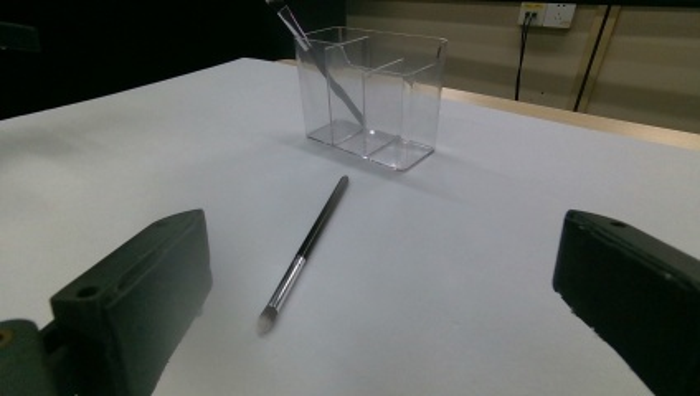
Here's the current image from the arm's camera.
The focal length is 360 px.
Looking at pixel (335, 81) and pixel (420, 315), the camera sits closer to pixel (420, 315).
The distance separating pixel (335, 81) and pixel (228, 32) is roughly 90.0 cm.
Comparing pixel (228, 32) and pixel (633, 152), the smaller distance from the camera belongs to pixel (633, 152).
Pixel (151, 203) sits 29.0 cm from the camera.
